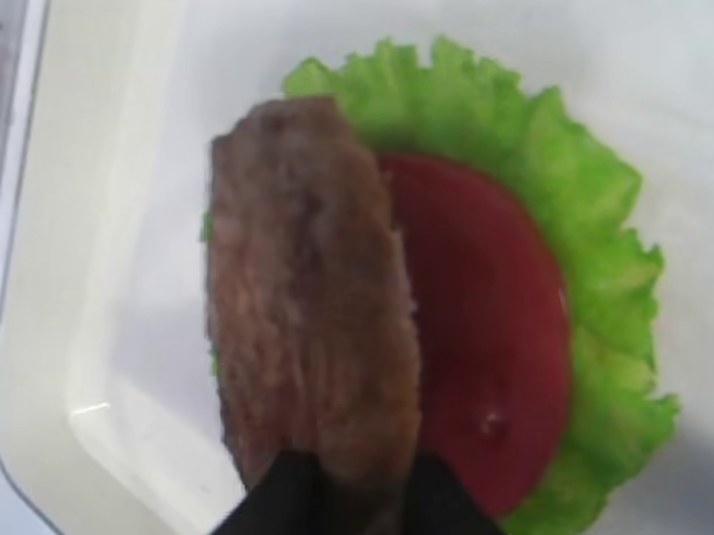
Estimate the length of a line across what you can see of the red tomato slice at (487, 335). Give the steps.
True size ≈ 6.8 cm
Endpoints: (465, 167), (511, 509)
Size in pixels = √((511 - 465)² + (509 - 167)²) = 345 px
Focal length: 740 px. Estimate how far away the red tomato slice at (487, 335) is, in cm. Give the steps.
Depth = focal length · true size / size in pixels = 740 · 6.8 / 345 = 14.6 cm
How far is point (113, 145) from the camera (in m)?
0.223
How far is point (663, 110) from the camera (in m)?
0.143
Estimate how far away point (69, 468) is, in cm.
25.6
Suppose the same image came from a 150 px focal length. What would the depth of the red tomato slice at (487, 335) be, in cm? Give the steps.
Depth = focal length · true size / size in pixels = 150 · 6.8 / 345 = 3.0 cm
